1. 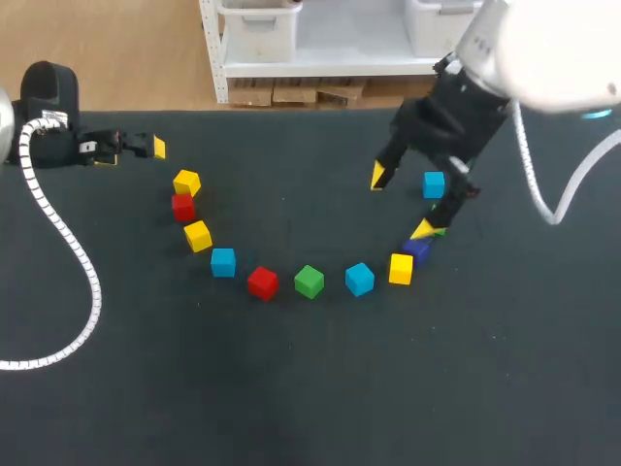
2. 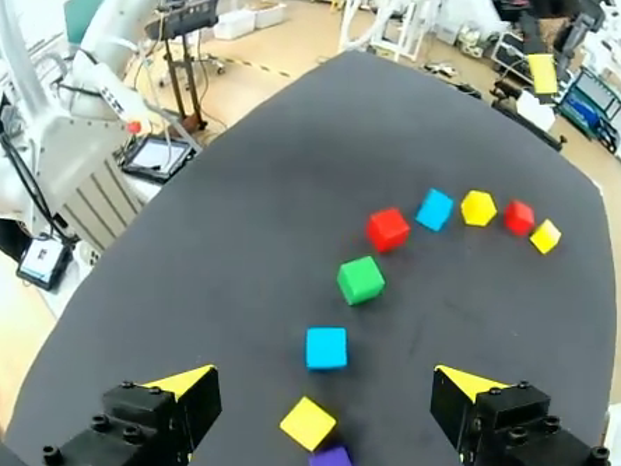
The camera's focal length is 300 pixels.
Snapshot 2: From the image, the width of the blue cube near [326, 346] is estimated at 1.3 inches.
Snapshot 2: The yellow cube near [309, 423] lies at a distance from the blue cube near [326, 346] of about 2.5 inches.
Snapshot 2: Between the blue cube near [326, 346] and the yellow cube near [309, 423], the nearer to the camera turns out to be the yellow cube.
